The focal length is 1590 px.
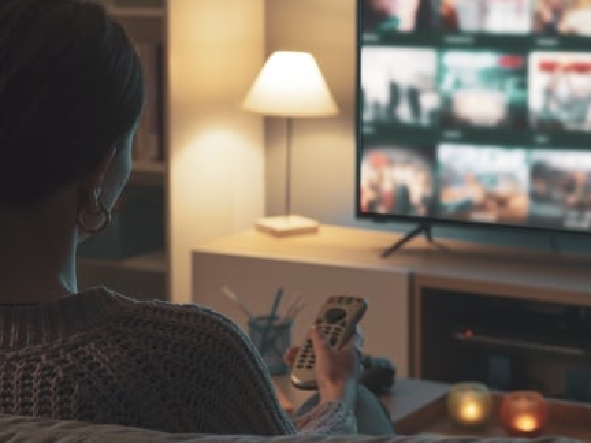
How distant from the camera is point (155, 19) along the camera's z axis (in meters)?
4.84

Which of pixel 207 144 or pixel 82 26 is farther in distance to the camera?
pixel 207 144

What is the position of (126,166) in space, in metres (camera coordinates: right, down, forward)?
(-0.18, -0.06, 1.66)

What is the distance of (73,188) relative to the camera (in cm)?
160

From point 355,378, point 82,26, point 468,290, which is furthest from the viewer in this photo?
point 468,290

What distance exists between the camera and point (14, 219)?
63.1 inches

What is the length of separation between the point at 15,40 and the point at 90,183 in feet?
0.56

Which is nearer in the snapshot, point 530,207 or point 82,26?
point 82,26

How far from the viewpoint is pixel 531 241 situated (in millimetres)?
4415

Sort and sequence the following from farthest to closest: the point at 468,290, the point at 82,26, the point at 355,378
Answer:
1. the point at 468,290
2. the point at 355,378
3. the point at 82,26

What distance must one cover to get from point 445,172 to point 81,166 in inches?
109

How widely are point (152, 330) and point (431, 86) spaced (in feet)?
9.13

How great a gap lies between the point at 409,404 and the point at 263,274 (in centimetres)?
129

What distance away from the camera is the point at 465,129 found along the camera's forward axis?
4220 millimetres

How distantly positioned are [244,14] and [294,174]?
509 mm

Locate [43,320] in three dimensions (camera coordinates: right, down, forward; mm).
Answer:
(-244, 96, 1542)

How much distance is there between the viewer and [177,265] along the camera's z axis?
4537mm

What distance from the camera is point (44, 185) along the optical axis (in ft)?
5.17

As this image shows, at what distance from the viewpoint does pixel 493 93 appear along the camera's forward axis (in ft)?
13.6

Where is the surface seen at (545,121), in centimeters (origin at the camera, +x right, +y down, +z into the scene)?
(64, -26, 408)

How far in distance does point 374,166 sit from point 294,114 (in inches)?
10.4

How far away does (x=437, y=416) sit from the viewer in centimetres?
309
